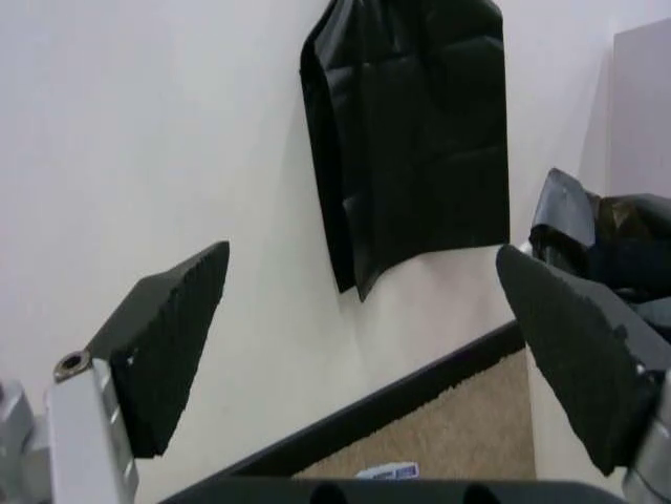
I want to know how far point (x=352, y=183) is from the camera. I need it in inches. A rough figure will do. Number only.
18
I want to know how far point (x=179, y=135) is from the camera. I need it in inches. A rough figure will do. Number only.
17
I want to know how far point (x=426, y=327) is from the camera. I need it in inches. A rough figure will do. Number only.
25
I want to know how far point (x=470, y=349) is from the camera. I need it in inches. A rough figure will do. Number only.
26
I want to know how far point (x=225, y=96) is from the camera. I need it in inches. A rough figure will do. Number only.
18
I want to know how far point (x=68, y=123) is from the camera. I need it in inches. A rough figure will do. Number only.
16
